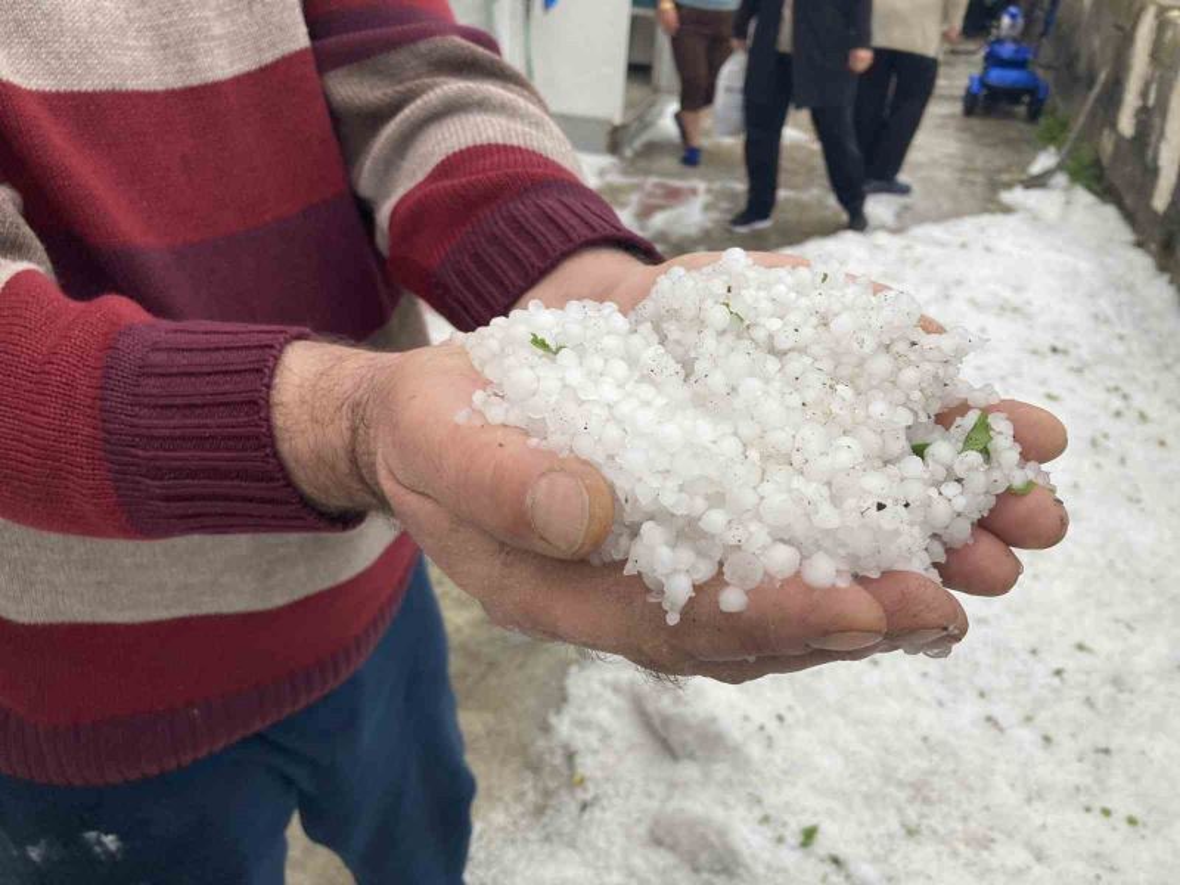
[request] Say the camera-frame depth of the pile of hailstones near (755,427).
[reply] 32.5 centimetres
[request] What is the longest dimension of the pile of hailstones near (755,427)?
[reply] 15.5 centimetres
